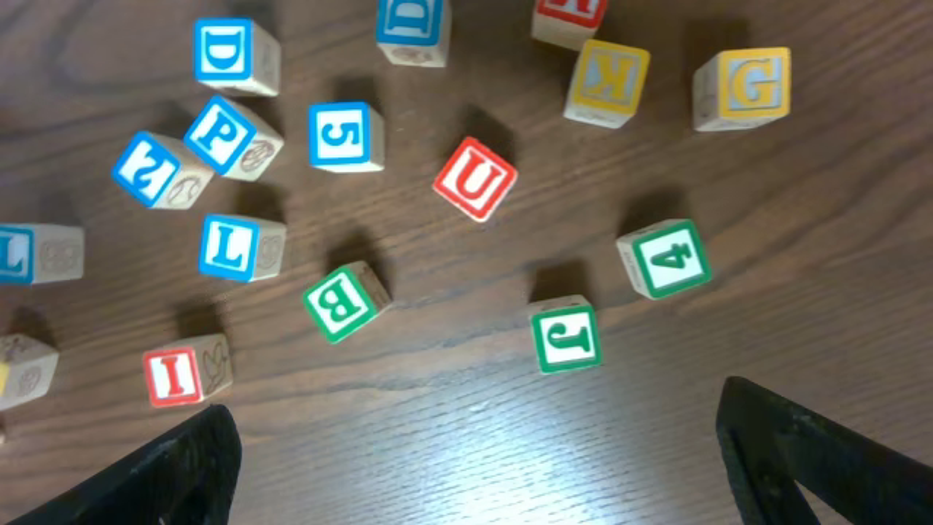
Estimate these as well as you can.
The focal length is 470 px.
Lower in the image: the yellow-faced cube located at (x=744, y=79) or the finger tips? The finger tips
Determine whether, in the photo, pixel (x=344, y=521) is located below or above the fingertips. Below
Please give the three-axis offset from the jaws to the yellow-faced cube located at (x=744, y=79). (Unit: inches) 5.0 right; 2.3 up; 6.1 forward
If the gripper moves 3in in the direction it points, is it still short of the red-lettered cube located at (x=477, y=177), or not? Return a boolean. True
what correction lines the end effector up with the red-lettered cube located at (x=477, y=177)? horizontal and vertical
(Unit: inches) 0.3 right; 0.5 up
